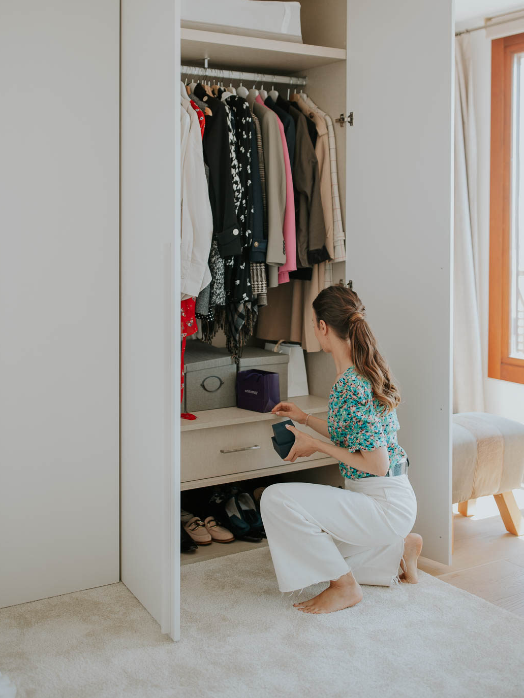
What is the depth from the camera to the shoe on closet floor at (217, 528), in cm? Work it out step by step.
Edges: (205, 518), (233, 540)
Real span parallel to the image plane ≈ 15.5 cm
Span in the image = √((233 - 205)² + (540 - 518)²) = 36 px
Focal length ≈ 740 px
Depth = focal length × real span / span in the image = 740 × 15.5 / 36 = 318.6 cm
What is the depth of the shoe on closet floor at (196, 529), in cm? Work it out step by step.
Edges: (190, 518), (208, 544)
Real span parallel to the image plane ≈ 13.5 cm
Span in the image = √((208 - 190)² + (544 - 518)²) = 32 px
Depth = focal length × real span / span in the image = 740 × 13.5 / 32 = 312.2 cm
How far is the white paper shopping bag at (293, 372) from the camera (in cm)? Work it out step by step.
Edges: (280, 340), (306, 395)
Real span parallel to the image plane ≈ 28.7 cm
Span in the image = √((306 - 280)² + (395 - 340)²) = 61 px
Depth = focal length × real span / span in the image = 740 × 28.7 / 61 = 348.2 cm
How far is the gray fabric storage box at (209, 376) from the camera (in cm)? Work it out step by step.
Edges: (196, 339), (196, 412)
Real span parallel to the image plane ≈ 31.2 cm
Span in the image = 412 - 339 = 73 px
Depth = focal length × real span / span in the image = 740 × 31.2 / 73 = 316.3 cm
